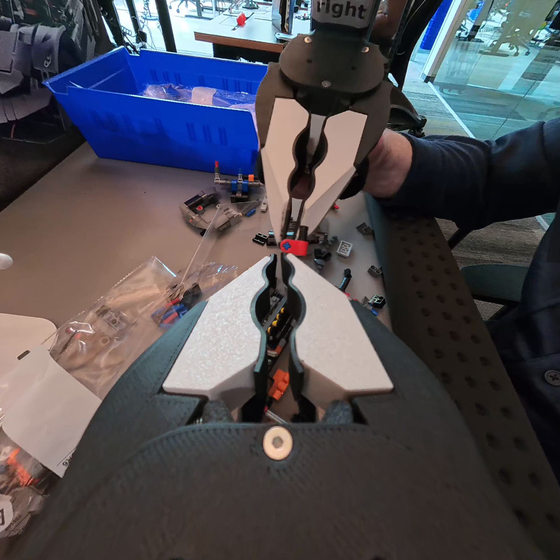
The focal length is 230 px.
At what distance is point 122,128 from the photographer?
0.349 metres

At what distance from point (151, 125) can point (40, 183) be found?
188 mm

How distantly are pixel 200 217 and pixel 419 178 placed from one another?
0.290 metres

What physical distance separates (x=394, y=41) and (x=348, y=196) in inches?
64.64

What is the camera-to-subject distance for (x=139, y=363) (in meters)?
0.070

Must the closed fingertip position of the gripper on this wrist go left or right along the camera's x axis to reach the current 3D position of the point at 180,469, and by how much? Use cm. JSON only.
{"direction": "left", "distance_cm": 1.9}

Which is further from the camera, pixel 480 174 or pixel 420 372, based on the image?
pixel 480 174

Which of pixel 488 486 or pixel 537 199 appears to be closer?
pixel 488 486

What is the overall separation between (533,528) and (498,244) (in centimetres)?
182.3

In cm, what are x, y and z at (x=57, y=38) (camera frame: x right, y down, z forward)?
(-33.7, -36.4, 35.5)

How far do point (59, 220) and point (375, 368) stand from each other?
41.3cm

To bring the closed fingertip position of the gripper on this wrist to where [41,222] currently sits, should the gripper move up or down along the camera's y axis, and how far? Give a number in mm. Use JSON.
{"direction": "up", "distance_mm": 59}

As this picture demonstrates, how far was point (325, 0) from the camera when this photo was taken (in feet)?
0.493

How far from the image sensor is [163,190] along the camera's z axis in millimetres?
363

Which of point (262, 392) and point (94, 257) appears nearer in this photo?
point (262, 392)

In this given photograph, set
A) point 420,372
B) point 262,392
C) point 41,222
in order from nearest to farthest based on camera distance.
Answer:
point 420,372, point 262,392, point 41,222

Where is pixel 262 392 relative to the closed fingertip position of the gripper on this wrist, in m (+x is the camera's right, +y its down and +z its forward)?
(-0.014, 0.106, 0.038)

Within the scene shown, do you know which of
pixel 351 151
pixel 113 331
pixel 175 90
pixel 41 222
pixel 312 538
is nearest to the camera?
pixel 312 538

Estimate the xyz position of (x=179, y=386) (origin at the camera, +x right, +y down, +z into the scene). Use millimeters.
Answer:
(-27, 29, 64)

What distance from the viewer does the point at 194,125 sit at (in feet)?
1.089

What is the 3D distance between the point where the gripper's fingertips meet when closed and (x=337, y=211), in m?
0.249

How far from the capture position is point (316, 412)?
20.1 centimetres

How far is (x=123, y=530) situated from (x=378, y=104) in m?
0.219

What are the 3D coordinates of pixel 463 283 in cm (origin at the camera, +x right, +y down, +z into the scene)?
(21.5, 0.4, 27.5)

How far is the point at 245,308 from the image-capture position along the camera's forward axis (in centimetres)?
9.1

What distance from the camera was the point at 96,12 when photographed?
415 millimetres

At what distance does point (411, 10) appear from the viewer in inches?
54.71
